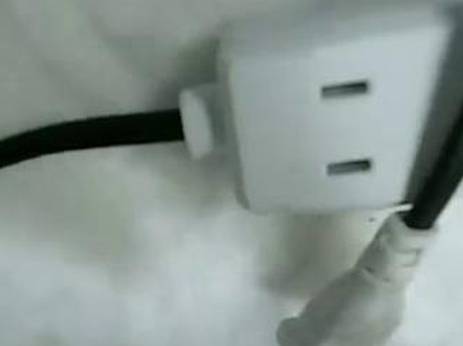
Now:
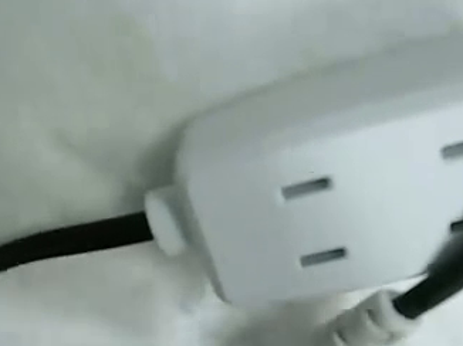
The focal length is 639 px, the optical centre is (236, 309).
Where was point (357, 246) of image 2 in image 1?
[382, 159]
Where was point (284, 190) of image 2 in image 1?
[323, 90]
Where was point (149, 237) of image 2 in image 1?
[179, 137]
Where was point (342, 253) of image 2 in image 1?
[367, 165]
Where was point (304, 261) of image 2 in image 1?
[330, 170]
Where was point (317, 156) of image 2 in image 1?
[359, 58]
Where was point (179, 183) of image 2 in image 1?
[220, 72]
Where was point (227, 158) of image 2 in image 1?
[272, 49]
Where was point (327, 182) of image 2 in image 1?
[365, 86]
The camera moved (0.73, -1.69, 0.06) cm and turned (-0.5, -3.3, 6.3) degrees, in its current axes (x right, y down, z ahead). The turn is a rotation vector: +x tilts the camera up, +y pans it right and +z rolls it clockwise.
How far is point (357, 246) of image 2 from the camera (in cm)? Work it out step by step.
Same point in image 1: (382, 159)
Lens distortion: small
With the camera's turn undone = (382, 159) rotated by (0.5, 3.3, -6.3) degrees = (404, 134)
Parallax in y = 134 - 246 = -112 px
Pixels from centre = 134 - 309 = -175 px
Depth = (focal length * move down - pixels from centre * move ahead) / parallax = (639 * (-1.69) - (-175) * 0.06) / (-112) = (-1079.91 - (-10.5)) / (-112) = -1069.41 / (-112) = 9.5 cm
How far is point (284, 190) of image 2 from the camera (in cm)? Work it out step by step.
Same point in image 1: (323, 90)
Lens distortion: small
With the camera's turn undone = (323, 90) rotated by (0.5, 3.3, -6.3) degrees = (336, 72)
Parallax in y = 72 - 190 = -118 px
Pixels from centre = 72 - 309 = -237 px
Depth = (focal length * move down - pixels from centre * move ahead) / parallax = (639 * (-1.69) - (-237) * 0.06) / (-118) = (-1079.91 - (-14.22)) / (-118) = -1065.69 / (-118) = 9.0 cm
